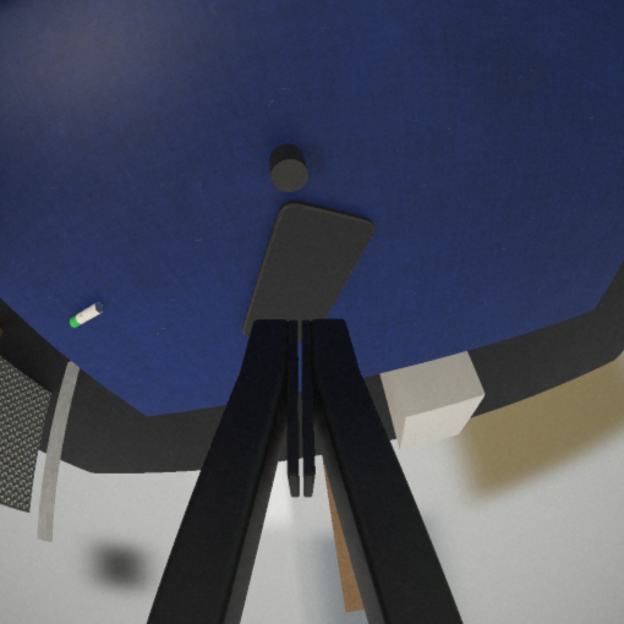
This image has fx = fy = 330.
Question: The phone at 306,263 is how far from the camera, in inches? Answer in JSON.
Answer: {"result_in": 9.7}

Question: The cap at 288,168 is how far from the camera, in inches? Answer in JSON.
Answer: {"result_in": 6.6}

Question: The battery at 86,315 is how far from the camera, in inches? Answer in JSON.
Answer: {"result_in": 9.8}

